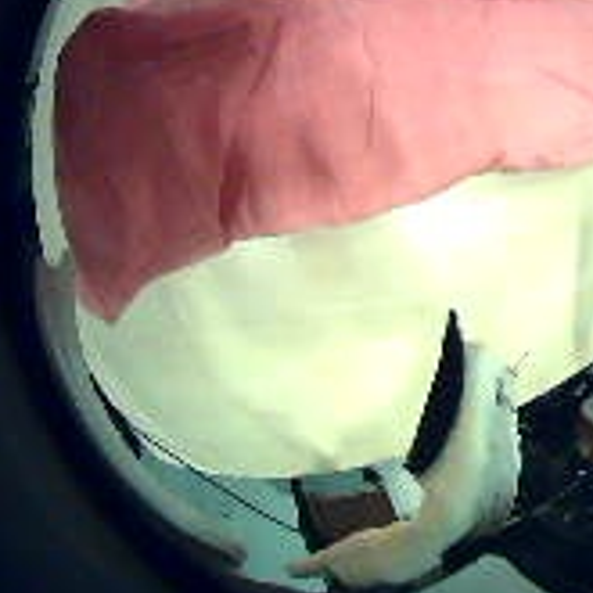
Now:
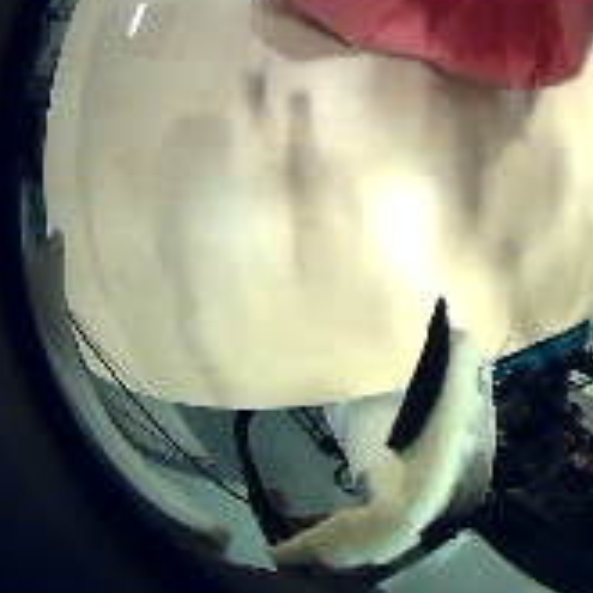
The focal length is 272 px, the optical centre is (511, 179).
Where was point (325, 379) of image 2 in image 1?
[365, 451]
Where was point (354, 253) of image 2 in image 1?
[371, 380]
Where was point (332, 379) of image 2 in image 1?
[370, 450]
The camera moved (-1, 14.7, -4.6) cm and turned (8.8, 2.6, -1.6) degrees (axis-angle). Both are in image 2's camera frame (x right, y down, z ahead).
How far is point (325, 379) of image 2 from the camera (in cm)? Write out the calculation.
Same point in image 1: (365, 451)
Lens distortion: too large to triangulate
Depth by eye: about 18.6 cm
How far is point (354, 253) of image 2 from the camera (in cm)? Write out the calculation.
Same point in image 1: (371, 380)
Lens distortion: too large to triangulate
Depth by eye: about 20.6 cm
